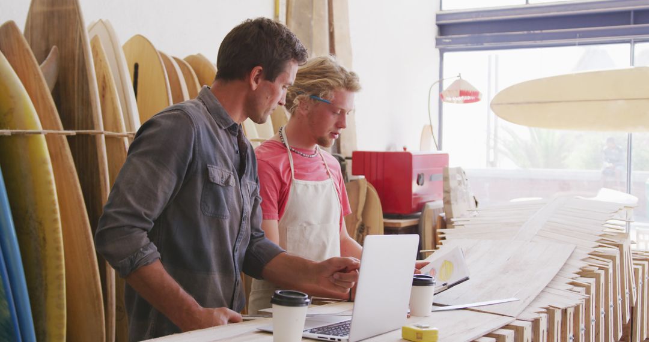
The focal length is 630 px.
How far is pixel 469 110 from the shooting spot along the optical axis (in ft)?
26.5

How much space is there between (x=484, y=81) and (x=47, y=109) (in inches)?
254

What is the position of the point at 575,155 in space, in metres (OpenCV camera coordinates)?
(3.07, -0.19, 7.74)

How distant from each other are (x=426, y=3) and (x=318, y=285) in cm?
636

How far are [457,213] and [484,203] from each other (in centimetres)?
354

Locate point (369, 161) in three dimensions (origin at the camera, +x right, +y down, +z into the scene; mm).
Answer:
(351, -72, 4902)

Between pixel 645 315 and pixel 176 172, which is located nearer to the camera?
pixel 176 172

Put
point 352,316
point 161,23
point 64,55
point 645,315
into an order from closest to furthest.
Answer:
point 352,316
point 64,55
point 645,315
point 161,23

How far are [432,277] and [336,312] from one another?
0.26 meters

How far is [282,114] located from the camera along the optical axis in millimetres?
3637

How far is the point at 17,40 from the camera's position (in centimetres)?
217

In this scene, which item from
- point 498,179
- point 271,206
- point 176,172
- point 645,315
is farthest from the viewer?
point 498,179

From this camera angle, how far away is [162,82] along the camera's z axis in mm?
2803

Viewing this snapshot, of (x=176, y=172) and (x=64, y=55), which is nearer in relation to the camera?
(x=176, y=172)

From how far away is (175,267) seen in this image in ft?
5.12

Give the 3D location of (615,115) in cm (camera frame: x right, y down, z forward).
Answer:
(176, -34, 384)

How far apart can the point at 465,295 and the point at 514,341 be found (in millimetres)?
333

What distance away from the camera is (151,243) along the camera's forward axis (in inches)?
56.1

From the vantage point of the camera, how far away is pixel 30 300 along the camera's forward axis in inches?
83.4

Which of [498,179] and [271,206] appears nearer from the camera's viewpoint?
[271,206]

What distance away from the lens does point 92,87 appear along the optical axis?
233 cm

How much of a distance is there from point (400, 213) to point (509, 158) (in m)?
3.65

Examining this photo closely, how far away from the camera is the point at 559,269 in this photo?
202 cm
